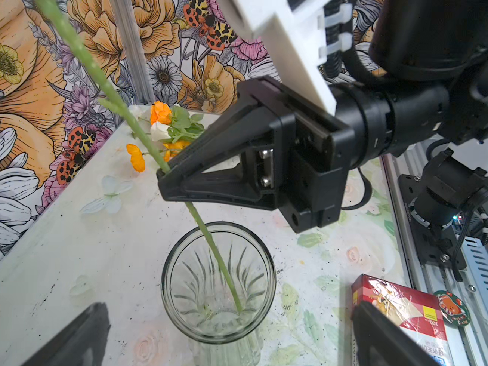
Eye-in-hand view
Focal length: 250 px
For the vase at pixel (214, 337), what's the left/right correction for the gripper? left: 1.1 centimeters
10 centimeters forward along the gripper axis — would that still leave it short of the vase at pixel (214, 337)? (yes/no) no
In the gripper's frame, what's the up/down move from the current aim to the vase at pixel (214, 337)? down: 10.1 centimeters
